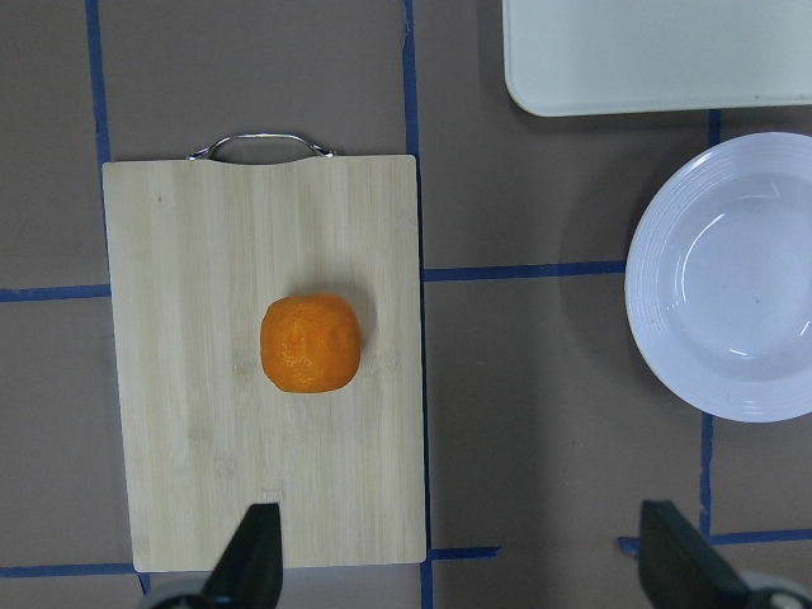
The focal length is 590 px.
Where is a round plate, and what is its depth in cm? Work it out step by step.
Location: (720, 254)
Edges: (718, 145), (718, 415)
Apparent span = 415 - 145 = 270 px
True span ~ 20.9 cm
Depth = focal length * true span / apparent span = 590 * 20.9 / 270 = 45.7 cm
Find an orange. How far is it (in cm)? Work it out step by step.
Location: (311, 333)
Edges: (260, 343), (360, 343)
Apparent span = 360 - 260 = 100 px
True span ~ 7.2 cm
Depth = focal length * true span / apparent span = 590 * 7.2 / 100 = 42.5 cm
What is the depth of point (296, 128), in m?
0.46
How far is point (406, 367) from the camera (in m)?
0.47
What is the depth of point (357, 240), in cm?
45.5
